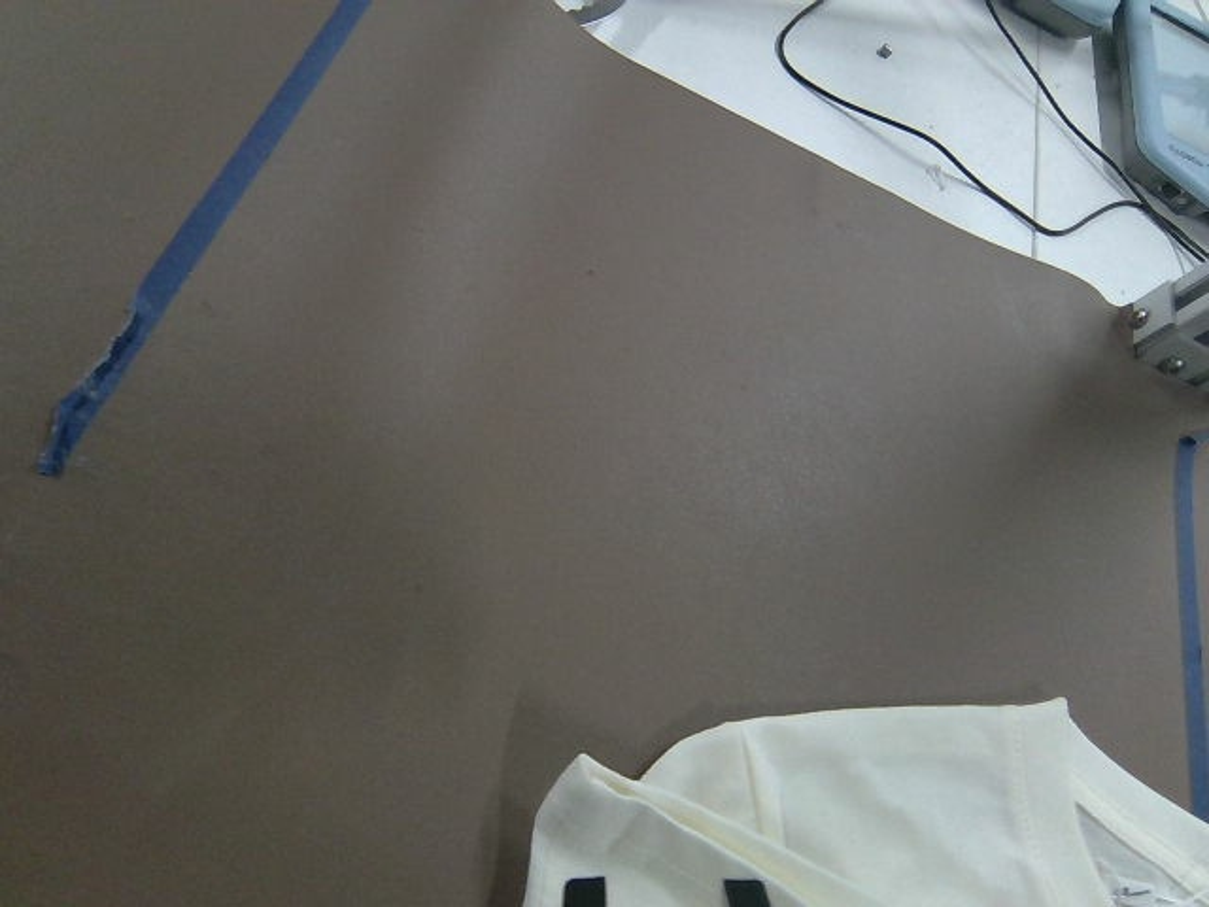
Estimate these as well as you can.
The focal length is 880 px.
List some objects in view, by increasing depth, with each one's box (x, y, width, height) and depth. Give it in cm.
1. blue tape: [38, 0, 334, 476]; 24.2 cm
2. white t-shirt: [525, 699, 684, 208]; 28.3 cm
3. gray electronic device: [1115, 0, 94, 215]; 72.8 cm

